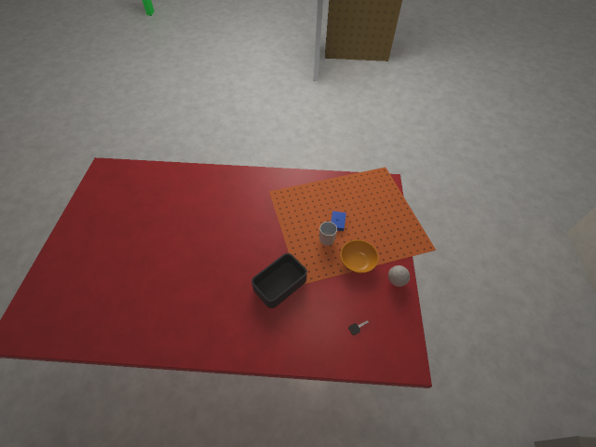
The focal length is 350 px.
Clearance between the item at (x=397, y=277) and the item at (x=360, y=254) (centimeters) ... 4.0
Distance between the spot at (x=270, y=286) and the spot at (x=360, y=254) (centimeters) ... 30.2
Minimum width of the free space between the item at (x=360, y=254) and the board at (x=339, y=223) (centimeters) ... 6.3
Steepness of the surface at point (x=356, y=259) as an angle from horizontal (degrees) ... 0
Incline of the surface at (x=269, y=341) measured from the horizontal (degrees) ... 0
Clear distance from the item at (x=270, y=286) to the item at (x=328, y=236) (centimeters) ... 11.7
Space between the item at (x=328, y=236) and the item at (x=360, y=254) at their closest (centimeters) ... 3.9
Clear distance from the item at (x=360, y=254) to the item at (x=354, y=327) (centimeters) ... 13.8
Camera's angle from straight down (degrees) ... 36
